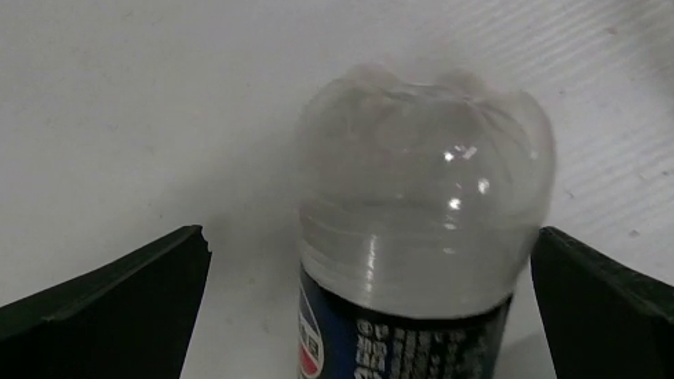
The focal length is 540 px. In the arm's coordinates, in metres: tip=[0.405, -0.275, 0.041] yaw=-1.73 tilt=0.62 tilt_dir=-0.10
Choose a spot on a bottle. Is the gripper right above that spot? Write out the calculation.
Bottle: at (426, 181)
Where the gripper would land: (367, 237)
Error right in the image ≈ 0.016 m
Error up in the image ≈ 0.018 m
Image right, in the arm's axes = (cos(yaw), sin(yaw)) = (cos(-1.73), sin(-1.73)) = (-0.159, -0.987)
Image up, in the arm's axes = (-sin(yaw), cos(yaw)) = (0.987, -0.159)
Move = error right · image right + error up · image up = 0.016 · (-0.159, -0.987) + 0.018 · (0.987, -0.159) = (0.015, -0.019) m
New position = tip + move = (0.405, -0.275) + (0.015, -0.019) = (0.420, -0.294) m
Length of the move = √(0.015² + (-0.019)²) = 0.024 m
Lined up (within 0.02 m)? 0.024 ≥ 0.02, so no
